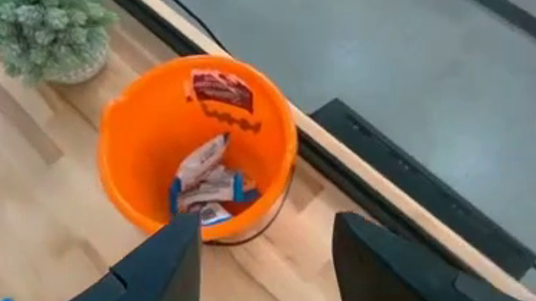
Looking down from my wrist, is the orange bucket at (166, 117) off to my left? Return a boolean. Answer: True
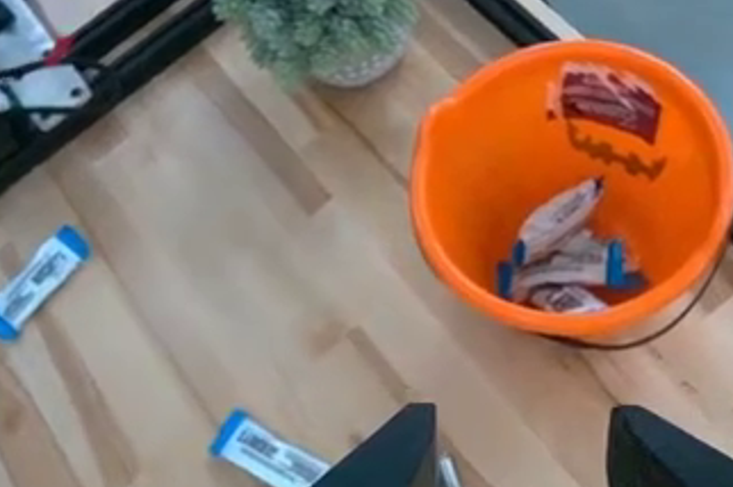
Looking down from my wrist, is the orange bucket at (574, 110) off to my left? Return a boolean. Answer: False
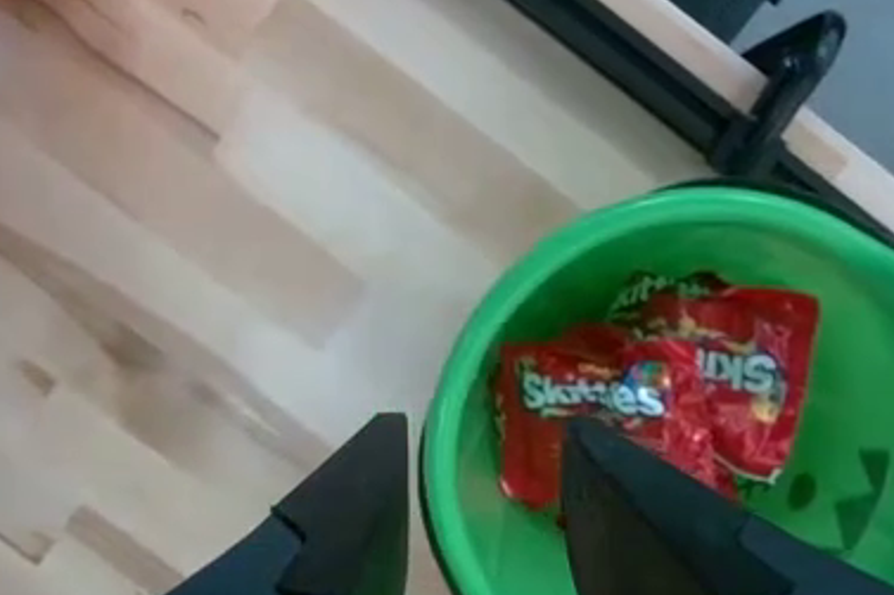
Looking down from my wrist, is the green plastic bucket at (873, 494) off to my left? Return a boolean. Answer: False
